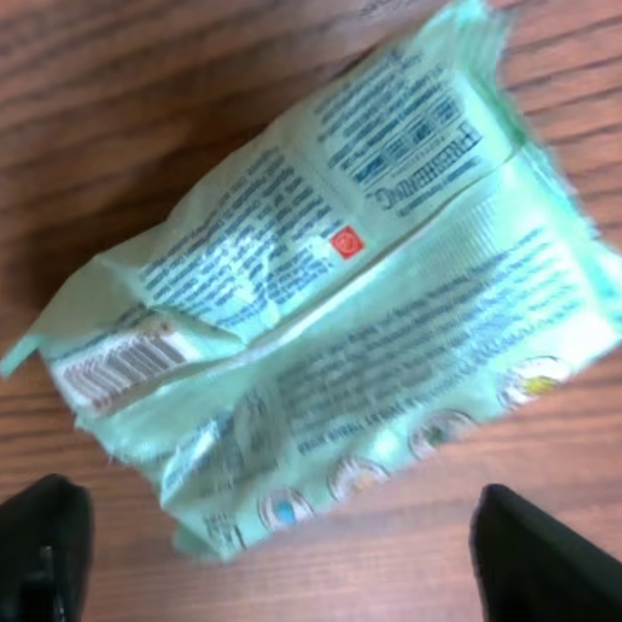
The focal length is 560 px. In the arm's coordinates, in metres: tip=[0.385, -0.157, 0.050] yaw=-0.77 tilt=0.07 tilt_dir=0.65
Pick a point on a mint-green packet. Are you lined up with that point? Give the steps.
Mint-green packet: at (375, 284)
Where the gripper would land: (271, 417)
Offset right in the picture ≈ 0.020 m
Offset up in the picture ≈ 0.032 m
Picture right, in the arm's axes = (cos(yaw), sin(yaw)) = (cos(-0.77), sin(-0.77)) = (0.718, -0.696)
Picture up, in the arm's axes = (-sin(yaw), cos(yaw)) = (0.696, 0.718)
Move = offset right · picture right + offset up · picture up = 0.020 · (0.718, -0.696) + 0.032 · (0.696, 0.718) = (0.037, 0.009) m
Goal = tip + move = (0.385, -0.157) + (0.037, 0.009) = (0.422, -0.148) m
Distance to move = √(0.037² + 0.009²) = 0.038 m
Lined up (within 0.02 m)? 0.038 ≥ 0.02, so no
